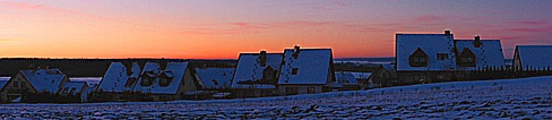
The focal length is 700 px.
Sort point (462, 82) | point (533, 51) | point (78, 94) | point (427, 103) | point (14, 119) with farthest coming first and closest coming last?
1. point (533, 51)
2. point (78, 94)
3. point (462, 82)
4. point (427, 103)
5. point (14, 119)

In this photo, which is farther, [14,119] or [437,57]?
[437,57]

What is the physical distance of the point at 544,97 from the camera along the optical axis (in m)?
23.6

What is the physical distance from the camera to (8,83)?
63886 mm

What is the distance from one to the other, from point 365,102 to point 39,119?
37.4 feet

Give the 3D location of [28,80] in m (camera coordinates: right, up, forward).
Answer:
(-23.28, -1.99, 63.61)

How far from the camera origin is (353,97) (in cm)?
2854

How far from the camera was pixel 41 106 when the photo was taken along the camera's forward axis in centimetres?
2838

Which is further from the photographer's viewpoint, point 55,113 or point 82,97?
point 82,97

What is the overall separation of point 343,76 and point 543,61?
17586 mm

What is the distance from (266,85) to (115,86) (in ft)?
41.0

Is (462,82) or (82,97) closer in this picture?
(462,82)

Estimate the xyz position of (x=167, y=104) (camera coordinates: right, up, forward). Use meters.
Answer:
(-4.43, -1.83, 28.36)

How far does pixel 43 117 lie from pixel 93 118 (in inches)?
71.3

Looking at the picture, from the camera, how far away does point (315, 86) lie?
182 feet

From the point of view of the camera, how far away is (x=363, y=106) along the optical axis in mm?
22742

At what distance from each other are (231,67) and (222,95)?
22.6 m

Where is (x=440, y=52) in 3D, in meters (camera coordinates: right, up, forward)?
(13.42, 0.61, 61.62)

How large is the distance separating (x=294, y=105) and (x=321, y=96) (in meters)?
6.16

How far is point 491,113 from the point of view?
18.7 m

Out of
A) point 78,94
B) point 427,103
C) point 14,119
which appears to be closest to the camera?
point 14,119

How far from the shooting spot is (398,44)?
6229 cm

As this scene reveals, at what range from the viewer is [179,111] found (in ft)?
76.3
